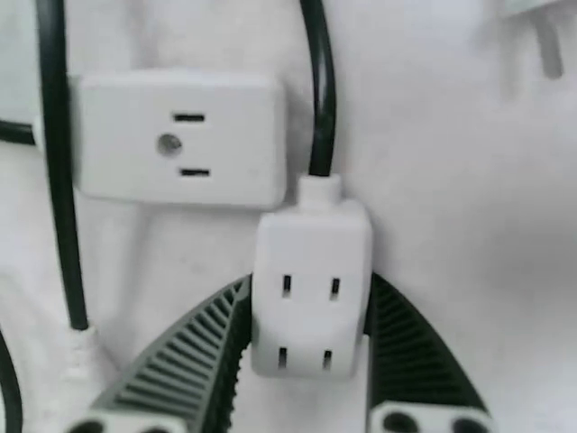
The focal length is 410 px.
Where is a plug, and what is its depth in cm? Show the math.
Location: (311, 279)
Endpoints: (310, 376), (313, 177)
Span in pixels = √((313 - 310)² + (376 - 177)²) = 199 px
True span ≈ 5.3 cm
Distance = focal length · true span / span in pixels = 410 · 5.3 / 199 = 10.9 cm
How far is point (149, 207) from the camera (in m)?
0.120
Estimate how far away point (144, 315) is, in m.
0.135
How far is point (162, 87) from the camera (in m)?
0.088
